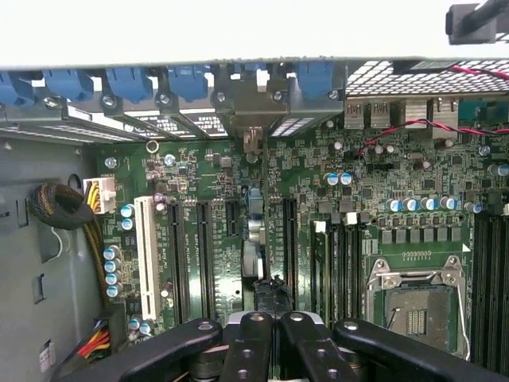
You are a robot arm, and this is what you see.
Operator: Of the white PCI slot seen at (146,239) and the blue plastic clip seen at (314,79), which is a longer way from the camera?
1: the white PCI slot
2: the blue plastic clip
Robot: 1
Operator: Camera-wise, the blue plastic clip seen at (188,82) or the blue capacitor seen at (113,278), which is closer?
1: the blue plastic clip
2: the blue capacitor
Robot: 1
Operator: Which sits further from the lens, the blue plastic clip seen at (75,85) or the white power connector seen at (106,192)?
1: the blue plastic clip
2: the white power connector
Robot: 2
